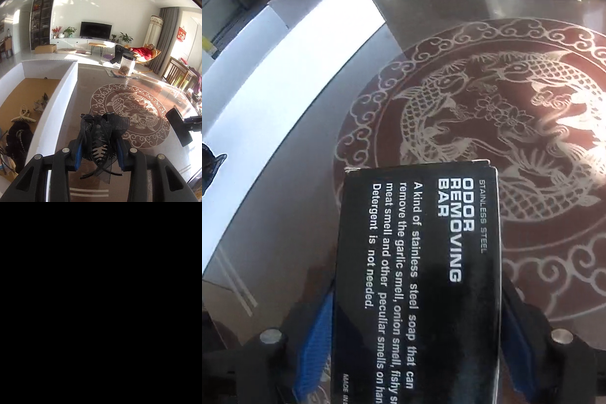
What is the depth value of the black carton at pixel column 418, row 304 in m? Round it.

0.10 m

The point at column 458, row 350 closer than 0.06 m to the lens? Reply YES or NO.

NO

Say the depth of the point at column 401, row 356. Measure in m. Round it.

0.09 m

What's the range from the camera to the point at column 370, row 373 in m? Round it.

0.09 m

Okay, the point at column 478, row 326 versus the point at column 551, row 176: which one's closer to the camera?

the point at column 478, row 326

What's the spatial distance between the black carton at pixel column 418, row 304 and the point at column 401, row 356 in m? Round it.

0.02 m

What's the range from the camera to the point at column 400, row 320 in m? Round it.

0.10 m

